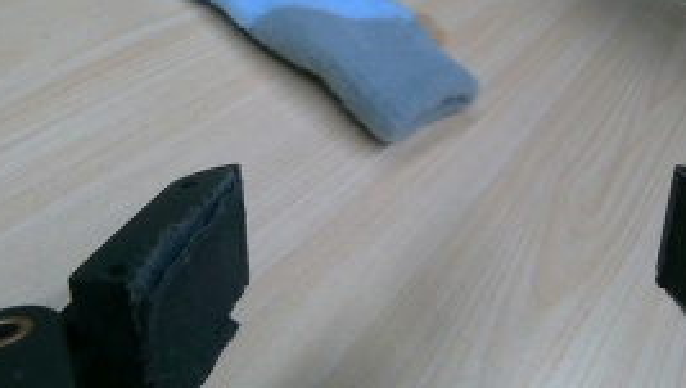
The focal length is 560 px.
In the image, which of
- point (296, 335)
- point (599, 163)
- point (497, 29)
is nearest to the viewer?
point (296, 335)

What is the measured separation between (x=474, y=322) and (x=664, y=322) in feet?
0.242

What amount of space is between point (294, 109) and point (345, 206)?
0.135 feet

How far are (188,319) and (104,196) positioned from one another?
86 mm

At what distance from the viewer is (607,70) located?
0.883ft

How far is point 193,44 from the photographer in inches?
7.63

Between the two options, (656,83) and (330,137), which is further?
(656,83)

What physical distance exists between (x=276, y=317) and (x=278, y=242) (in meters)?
0.022

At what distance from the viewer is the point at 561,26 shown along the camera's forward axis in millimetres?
282

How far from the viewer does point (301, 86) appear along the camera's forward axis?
197 millimetres

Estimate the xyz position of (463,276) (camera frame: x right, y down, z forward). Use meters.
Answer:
(0.037, 0.025, 0.168)

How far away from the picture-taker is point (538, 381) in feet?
0.505

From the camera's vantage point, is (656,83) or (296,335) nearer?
(296,335)

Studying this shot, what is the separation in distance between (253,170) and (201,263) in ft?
0.299

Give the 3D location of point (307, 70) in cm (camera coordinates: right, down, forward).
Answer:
(-1.2, -4.5, 20.2)

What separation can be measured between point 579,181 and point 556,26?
0.364ft

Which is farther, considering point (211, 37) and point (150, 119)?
point (211, 37)

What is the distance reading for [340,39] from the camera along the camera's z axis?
0.625ft

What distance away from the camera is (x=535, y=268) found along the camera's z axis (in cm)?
17.8

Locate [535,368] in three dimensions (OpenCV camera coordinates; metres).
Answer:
(0.055, 0.050, 0.156)

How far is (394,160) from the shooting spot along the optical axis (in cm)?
18.9

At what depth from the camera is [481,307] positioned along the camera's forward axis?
0.163m

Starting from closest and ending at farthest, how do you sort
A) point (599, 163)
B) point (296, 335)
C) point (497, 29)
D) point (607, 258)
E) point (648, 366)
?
point (296, 335)
point (648, 366)
point (607, 258)
point (599, 163)
point (497, 29)
